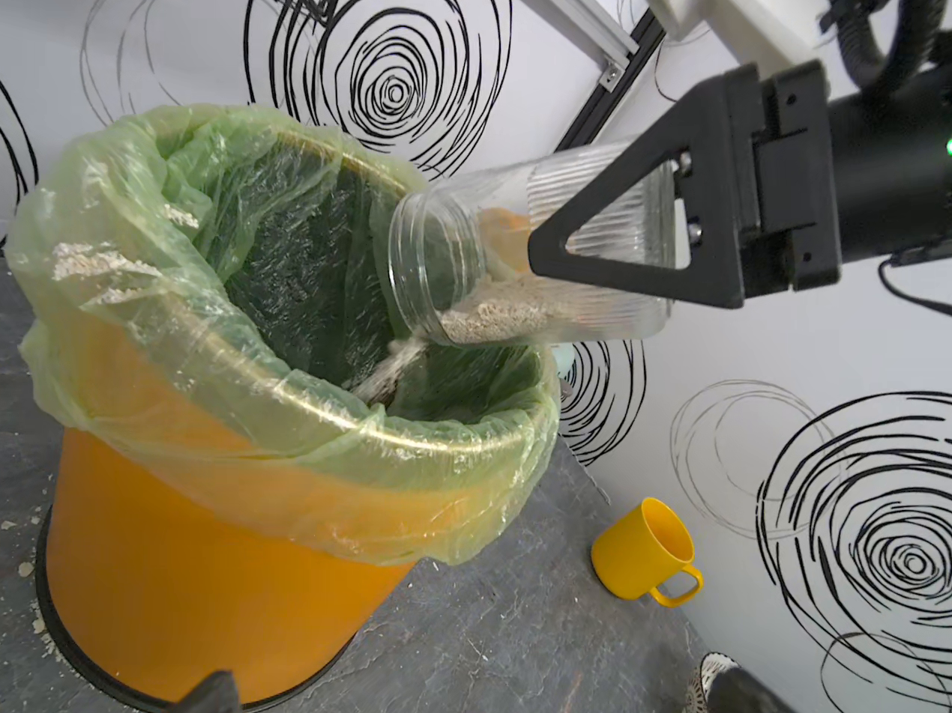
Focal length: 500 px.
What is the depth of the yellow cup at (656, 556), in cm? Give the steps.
Physical size ≈ 11.3 cm
Endpoints: (613, 593), (688, 531)
Size in pixels = √((688 - 613)² + (593 - 531)²) = 97 px
Depth = focal length · physical size / size in pixels = 500 · 11.3 / 97 = 58.2 cm
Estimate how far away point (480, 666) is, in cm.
45.2
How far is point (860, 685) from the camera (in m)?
0.604
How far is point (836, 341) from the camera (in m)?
0.592
